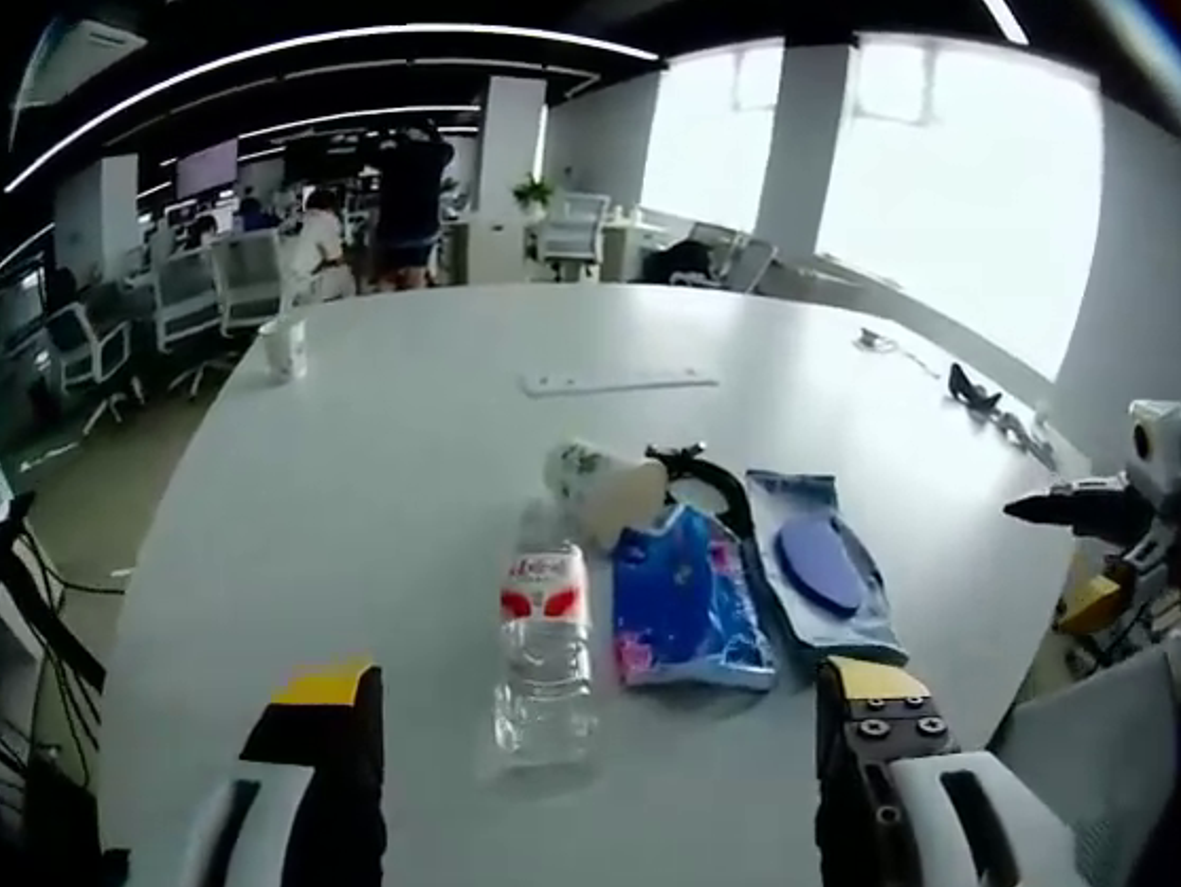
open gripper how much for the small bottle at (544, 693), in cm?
4.5 centimeters

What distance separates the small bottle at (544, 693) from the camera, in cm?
19.5 centimeters

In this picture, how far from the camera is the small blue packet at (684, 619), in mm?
270 millimeters

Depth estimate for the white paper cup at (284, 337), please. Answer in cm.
48.1 centimeters

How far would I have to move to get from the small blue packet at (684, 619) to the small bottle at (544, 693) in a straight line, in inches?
4.4 inches

